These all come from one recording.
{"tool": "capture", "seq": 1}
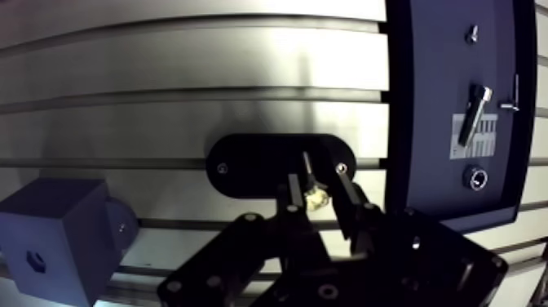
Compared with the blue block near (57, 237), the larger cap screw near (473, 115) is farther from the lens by 36 mm.
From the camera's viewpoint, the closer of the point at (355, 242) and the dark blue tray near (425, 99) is the point at (355, 242).
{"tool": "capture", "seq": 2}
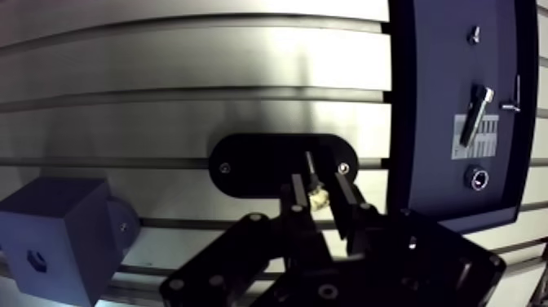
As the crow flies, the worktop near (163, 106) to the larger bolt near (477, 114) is 233 mm.
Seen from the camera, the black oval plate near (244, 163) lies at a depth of 209 mm.
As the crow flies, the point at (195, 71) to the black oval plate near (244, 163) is 71 mm.
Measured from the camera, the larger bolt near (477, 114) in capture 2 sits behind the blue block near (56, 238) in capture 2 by 35 mm.
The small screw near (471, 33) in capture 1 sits 183 mm from the camera.
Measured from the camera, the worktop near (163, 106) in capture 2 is 209 mm away.
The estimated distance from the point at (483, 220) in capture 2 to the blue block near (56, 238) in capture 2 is 318 mm.
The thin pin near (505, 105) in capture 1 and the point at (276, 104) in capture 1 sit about 190 mm from each other.
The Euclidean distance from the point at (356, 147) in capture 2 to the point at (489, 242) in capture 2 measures 192 mm.
